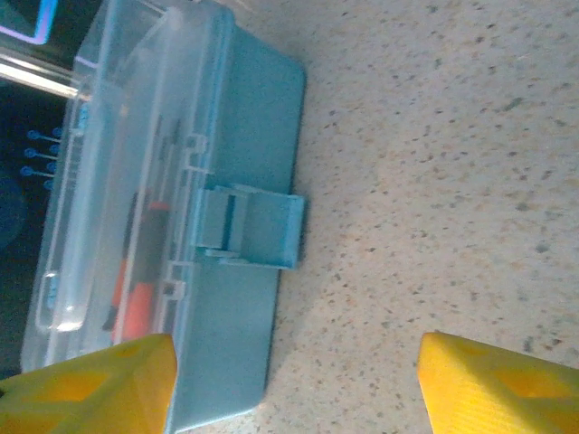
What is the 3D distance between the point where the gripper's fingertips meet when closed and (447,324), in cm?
9.1

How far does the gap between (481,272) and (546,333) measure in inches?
1.20

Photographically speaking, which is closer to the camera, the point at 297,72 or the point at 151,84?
the point at 151,84

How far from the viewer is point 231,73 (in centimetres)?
20.7

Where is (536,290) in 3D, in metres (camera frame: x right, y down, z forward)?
(0.092, 0.026, 0.131)

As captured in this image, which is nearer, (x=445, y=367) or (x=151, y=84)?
(x=445, y=367)

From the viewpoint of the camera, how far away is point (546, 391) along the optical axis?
2.64 inches

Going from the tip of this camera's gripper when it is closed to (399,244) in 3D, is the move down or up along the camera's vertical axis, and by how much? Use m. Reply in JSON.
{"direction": "up", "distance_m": 0.023}

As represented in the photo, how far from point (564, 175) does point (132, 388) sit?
0.154m

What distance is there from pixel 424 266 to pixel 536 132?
0.234ft

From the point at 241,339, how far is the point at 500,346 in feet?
0.469

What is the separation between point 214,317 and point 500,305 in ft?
0.478

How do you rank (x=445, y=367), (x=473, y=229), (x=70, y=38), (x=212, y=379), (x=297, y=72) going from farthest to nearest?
(x=70, y=38) > (x=297, y=72) > (x=212, y=379) > (x=473, y=229) > (x=445, y=367)

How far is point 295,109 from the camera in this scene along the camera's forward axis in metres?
0.247

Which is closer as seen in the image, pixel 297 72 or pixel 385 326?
pixel 385 326

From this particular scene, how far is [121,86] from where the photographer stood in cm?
19.6

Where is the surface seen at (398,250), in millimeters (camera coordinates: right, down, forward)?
(54, 15, 178)

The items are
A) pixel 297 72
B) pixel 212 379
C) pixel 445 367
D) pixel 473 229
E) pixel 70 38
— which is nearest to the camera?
pixel 445 367

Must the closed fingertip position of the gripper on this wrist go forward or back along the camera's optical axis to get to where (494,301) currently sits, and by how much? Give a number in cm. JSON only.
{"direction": "forward", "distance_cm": 4.8}

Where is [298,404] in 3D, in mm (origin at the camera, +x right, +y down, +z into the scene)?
(5, 112, 214)

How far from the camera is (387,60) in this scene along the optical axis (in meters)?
0.201

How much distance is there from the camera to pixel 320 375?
20.5cm

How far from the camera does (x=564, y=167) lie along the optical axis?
13.0 centimetres

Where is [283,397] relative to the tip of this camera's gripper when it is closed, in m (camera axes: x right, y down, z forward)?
(-0.006, 0.078, 0.132)

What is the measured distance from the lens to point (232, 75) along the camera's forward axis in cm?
20.8

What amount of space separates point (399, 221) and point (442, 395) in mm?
110

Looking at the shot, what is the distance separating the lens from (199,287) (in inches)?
7.76
